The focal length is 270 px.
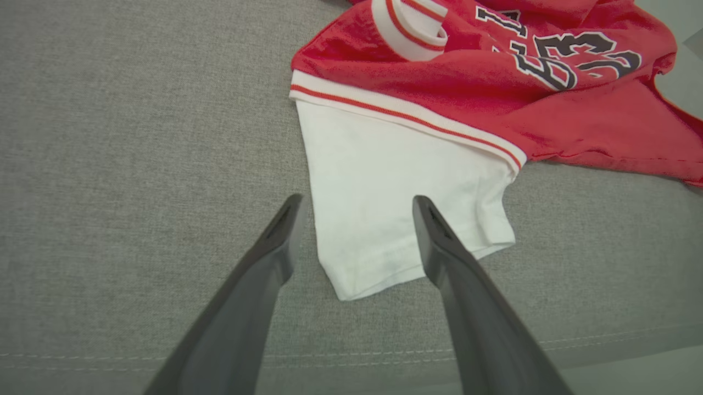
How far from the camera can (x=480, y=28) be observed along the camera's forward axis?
0.722 ft

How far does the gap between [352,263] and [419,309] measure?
0.052m

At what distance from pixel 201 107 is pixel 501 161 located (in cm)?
19.5

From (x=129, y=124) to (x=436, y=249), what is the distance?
17.5 centimetres

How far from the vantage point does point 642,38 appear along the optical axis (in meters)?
0.238

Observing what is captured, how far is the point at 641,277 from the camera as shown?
202mm

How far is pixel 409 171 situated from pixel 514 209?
8.5 centimetres

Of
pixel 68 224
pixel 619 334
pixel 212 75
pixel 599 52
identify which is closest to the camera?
pixel 68 224

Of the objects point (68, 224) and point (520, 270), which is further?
point (520, 270)

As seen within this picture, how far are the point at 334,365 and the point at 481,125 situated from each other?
17.9 cm

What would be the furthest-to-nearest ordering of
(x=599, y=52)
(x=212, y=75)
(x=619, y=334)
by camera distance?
(x=599, y=52), (x=619, y=334), (x=212, y=75)

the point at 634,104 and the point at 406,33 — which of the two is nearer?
the point at 406,33

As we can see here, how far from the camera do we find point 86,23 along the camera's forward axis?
16.4 centimetres

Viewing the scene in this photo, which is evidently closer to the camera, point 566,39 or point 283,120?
point 283,120

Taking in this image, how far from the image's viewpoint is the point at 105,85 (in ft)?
0.501

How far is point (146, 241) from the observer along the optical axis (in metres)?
0.135

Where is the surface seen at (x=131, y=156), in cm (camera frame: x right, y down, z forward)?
(-12.1, -1.8, 14.4)

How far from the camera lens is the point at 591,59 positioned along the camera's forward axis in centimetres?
23.8

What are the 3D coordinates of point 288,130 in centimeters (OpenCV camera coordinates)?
(-3.9, -3.6, 16.7)

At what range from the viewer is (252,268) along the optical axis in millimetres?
73

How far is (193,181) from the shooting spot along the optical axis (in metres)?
0.147

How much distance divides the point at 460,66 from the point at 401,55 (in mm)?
40

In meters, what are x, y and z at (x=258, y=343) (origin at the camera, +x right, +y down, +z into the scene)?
(-0.024, 0.040, 0.068)
